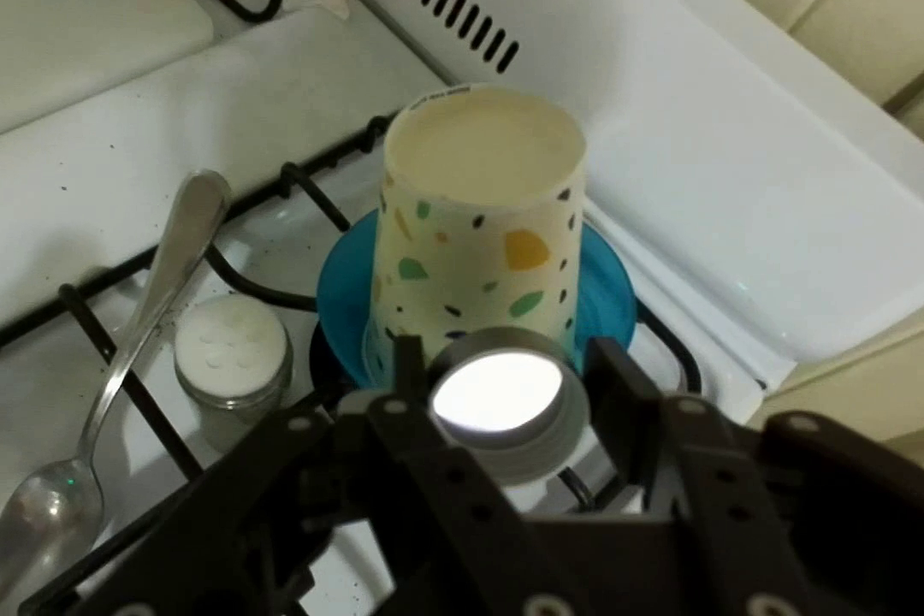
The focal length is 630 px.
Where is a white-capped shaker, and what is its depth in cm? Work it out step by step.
Pixel: (234, 346)
Edges: (174, 329), (291, 379)
Apparent size = sqrt((291 - 174)^2 + (379 - 329)^2) = 127 px
True size: about 4.4 cm
Distance = focal length * true size / apparent size = 630 * 4.4 / 127 = 21.8 cm
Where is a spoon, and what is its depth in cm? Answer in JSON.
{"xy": [156, 299], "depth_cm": 25.1}
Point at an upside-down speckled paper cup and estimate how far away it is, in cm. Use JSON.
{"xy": [476, 249], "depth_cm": 17.8}
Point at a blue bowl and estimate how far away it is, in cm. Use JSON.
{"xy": [346, 296], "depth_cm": 24.0}
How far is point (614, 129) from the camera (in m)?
0.325
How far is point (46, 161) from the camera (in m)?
0.314
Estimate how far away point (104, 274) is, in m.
0.293
